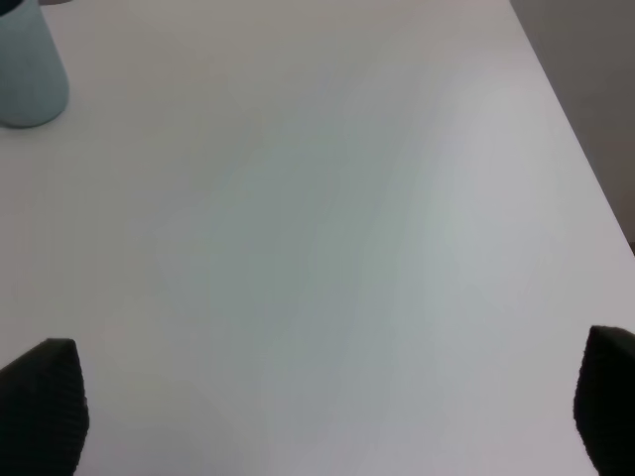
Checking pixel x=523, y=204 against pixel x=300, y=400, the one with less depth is pixel x=300, y=400.
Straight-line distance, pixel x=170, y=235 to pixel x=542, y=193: 0.292 meters.
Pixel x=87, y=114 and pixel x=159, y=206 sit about 0.122 meters from each other.
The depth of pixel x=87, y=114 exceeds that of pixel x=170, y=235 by 0.073 meters.
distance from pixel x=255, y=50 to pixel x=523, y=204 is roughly 0.287 meters
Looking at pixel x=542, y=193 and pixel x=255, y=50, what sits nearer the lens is pixel x=542, y=193.
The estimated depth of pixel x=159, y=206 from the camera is 0.449 meters.
